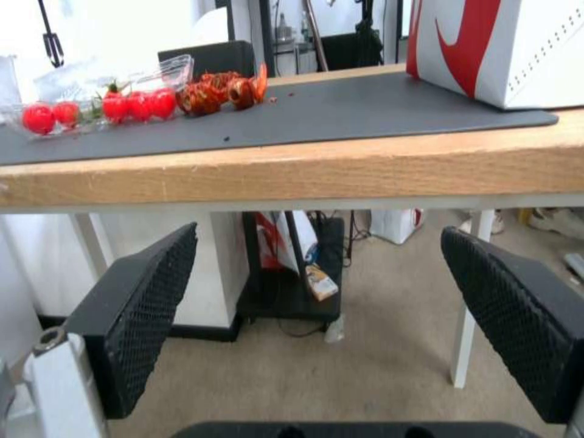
the spot at x=208, y=325 depth estimate:
1.24 m
farther from camera (the spot at x=71, y=75 vs the spot at x=297, y=320):
the spot at x=297, y=320
depth at the spot at x=31, y=329:
1.35 m
the spot at x=44, y=303 camera depth:
1.36 m
distance from camera to the spot at x=499, y=156:
0.17 m
measured depth of the spot at x=361, y=307:
1.30 m
straight-line distance the spot at x=297, y=320 to the spot at x=499, y=156:
1.17 m
